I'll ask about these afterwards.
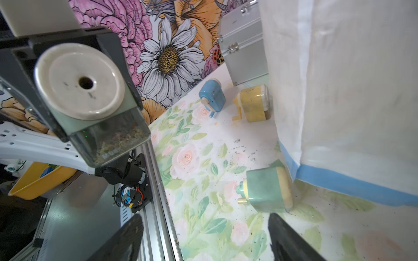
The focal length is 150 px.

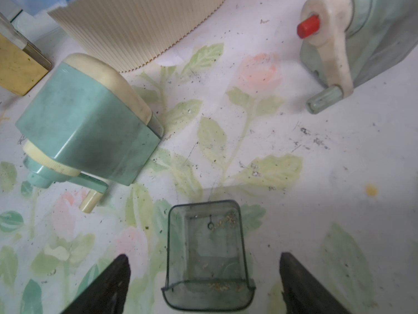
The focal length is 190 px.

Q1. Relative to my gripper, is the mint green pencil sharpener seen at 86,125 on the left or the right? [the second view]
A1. Left.

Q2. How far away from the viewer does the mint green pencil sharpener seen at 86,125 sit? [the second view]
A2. 4 inches.

